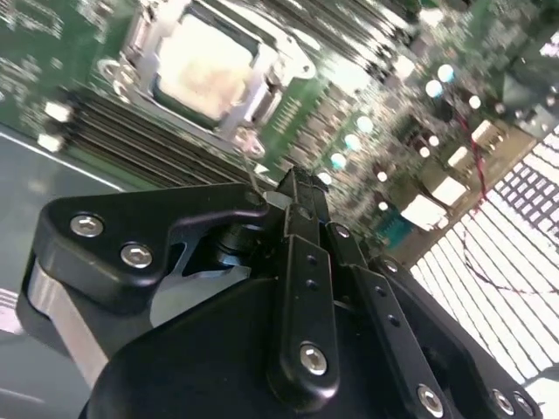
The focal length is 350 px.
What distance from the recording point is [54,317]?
0.07 metres

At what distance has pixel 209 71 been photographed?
183 mm

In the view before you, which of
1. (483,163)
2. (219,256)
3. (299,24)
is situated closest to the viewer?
(219,256)

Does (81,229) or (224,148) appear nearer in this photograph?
(81,229)

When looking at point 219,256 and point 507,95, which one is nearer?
point 219,256

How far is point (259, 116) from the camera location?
0.20m

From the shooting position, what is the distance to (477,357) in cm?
8.7

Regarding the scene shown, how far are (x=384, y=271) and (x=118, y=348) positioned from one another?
0.263 ft

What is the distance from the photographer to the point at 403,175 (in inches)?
8.78

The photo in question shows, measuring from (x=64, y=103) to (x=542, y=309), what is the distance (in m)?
0.25

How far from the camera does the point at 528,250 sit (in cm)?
15.6

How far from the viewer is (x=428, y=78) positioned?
0.19 meters

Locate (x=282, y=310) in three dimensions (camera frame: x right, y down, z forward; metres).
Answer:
(0.001, 0.021, 0.072)

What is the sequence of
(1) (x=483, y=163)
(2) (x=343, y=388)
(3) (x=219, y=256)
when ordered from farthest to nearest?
(1) (x=483, y=163)
(3) (x=219, y=256)
(2) (x=343, y=388)

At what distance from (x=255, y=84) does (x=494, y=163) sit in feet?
0.46

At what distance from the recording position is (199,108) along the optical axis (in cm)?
19.4

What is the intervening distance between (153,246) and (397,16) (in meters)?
0.17

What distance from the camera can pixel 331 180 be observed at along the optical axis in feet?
0.72

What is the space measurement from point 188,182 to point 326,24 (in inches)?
4.89

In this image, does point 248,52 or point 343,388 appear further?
point 248,52

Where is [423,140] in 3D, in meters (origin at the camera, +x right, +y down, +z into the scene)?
(0.086, -0.040, 0.205)

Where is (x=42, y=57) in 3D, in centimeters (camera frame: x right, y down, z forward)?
(-12.8, -8.2, 18.6)

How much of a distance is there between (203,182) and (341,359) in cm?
17.1
